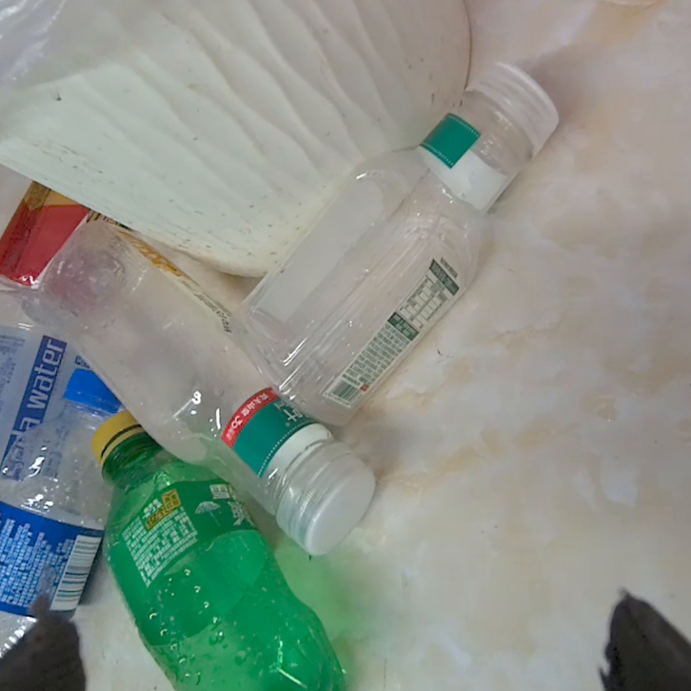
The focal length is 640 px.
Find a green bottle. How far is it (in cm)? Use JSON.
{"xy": [238, 641], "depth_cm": 24.2}
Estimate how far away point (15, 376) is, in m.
0.364
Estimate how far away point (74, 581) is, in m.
0.329
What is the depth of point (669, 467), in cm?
23.7
